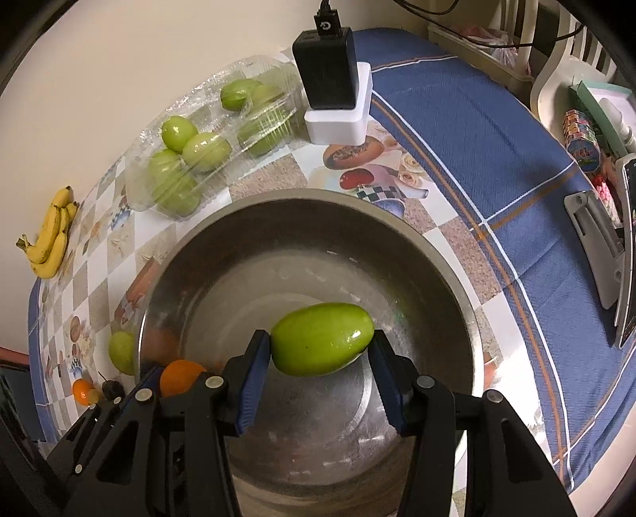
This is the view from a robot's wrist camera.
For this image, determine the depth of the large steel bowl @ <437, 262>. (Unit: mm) approximately 118 millimetres
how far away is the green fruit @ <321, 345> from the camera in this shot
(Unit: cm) approximately 10.5 centimetres
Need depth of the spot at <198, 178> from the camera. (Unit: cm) approximately 18.0 centimetres
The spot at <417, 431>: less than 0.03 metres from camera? no
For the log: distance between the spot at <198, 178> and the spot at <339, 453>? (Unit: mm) approximately 238 millimetres
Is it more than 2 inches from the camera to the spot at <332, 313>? yes
